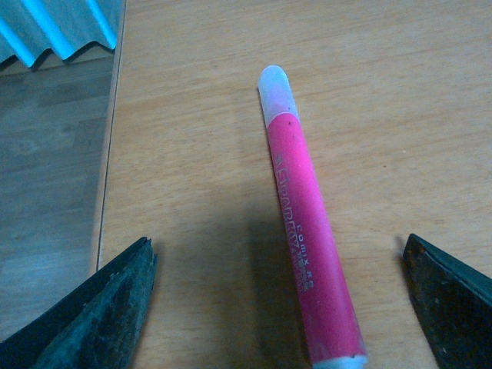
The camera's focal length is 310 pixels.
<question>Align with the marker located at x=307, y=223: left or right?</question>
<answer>right</answer>
